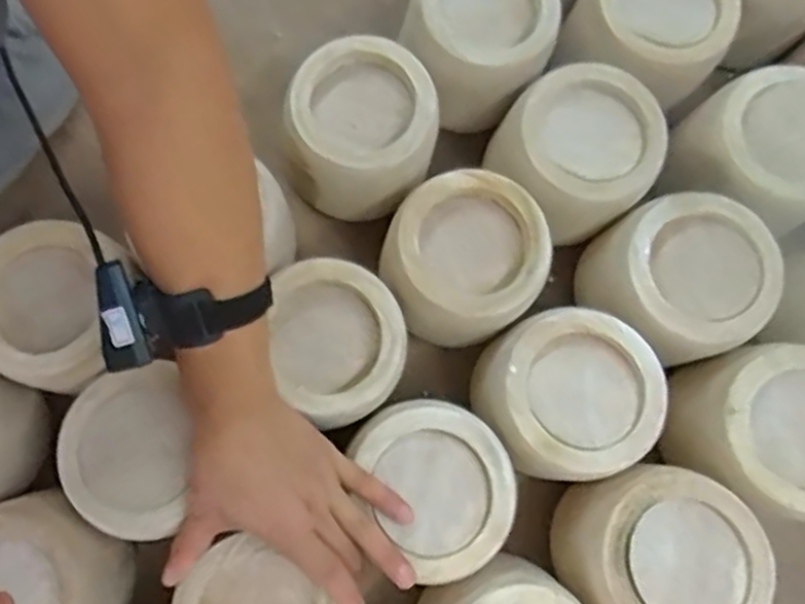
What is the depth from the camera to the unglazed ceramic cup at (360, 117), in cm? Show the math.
Edge pixels: (360, 34), (360, 221)
Actual size across the line of sight ≈ 16.9 cm
Apparent size = 221 - 34 = 187 px
Focal length ≈ 720 px
Depth = focal length × actual size / apparent size = 720 × 16.9 / 187 = 65.1 cm
